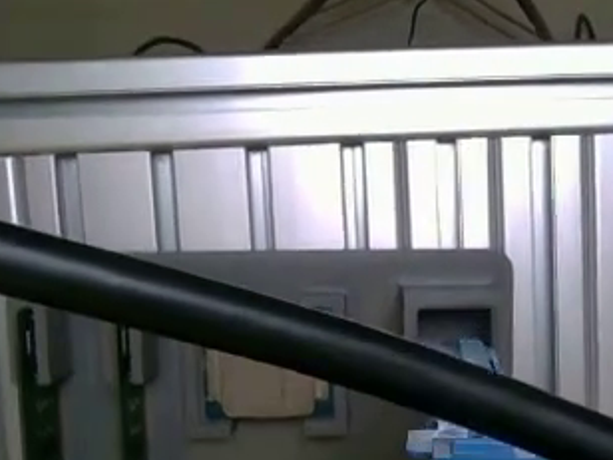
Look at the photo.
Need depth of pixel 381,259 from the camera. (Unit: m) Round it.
approx. 0.33 meters

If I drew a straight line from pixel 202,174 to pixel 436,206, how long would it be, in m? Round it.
approx. 0.10 meters

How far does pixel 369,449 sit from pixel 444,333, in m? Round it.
approx. 0.06 meters

